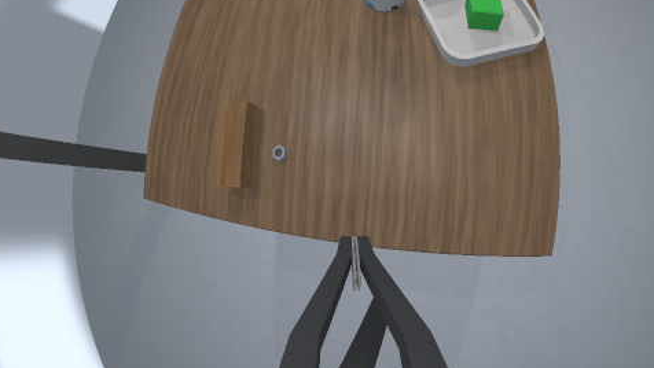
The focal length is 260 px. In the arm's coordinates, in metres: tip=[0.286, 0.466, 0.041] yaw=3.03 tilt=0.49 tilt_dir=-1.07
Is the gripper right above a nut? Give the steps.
Nut: pixel (276, 153)
Where the gripper would land: (379, 220)
Error right in the picture ≈ -0.120 m
Error up in the picture ≈ 0.074 m
Picture right, in the arm's axes = (cos(yaw), sin(yaw)) = (cos(3.03), sin(3.03)) = (-0.994, 0.111)
Picture up, in the arm's axes = (-sin(yaw), cos(yaw)) = (-0.111, -0.994)
Move = error right × picture right + error up × picture up = -0.120 × (-0.994, 0.111) + 0.074 × (-0.111, -0.994) = (0.111, -0.087) m
New position = tip + move = (0.286, 0.466) + (0.111, -0.087) = (0.397, 0.379) m
Length of the move = √(0.111² + (-0.087)²) = 0.141 m
Lined up (within 0.02 m)? 0.141 ≥ 0.02, so no
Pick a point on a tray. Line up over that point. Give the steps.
Tray: pixel (470, 40)
Where the gripper would land: (379, 220)
Error right in the picture ≈ 0.111 m
Error up in the picture ≈ 0.199 m
Picture right, in the arm's axes = (cos(yaw), sin(yaw)) = (cos(3.03), sin(3.03)) = (-0.994, 0.111)
Picture up, in the arm's axes = (-sin(yaw), cos(yaw)) = (-0.111, -0.994)
Move = error right × picture right + error up × picture up = 0.111 × (-0.994, 0.111) + 0.199 × (-0.111, -0.994) = (-0.132, -0.185) m
New position = tip + move = (0.286, 0.466) + (-0.132, -0.185) = (0.154, 0.281) m
Length of the move = √((-0.132)² + (-0.185)²) = 0.227 m
Lined up already (within 0.02 m)? 0.227 ≥ 0.02, so no
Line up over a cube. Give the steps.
Cube: pixel (484, 8)
Where the gripper would land: (379, 220)
Error right in the picture ≈ 0.125 m
Error up in the picture ≈ 0.217 m
Picture right, in the arm's axes = (cos(yaw), sin(yaw)) = (cos(3.03), sin(3.03)) = (-0.994, 0.111)
Picture up, in the arm's axes = (-sin(yaw), cos(yaw)) = (-0.111, -0.994)
Move = error right × picture right + error up × picture up = 0.125 × (-0.994, 0.111) + 0.217 × (-0.111, -0.994) = (-0.148, -0.202) m
New position = tip + move = (0.286, 0.466) + (-0.148, -0.202) = (0.138, 0.264) m
Length of the move = √((-0.148)² + (-0.202)²) = 0.250 m
Lined up already (within 0.02 m)? 0.250 ≥ 0.02, so no
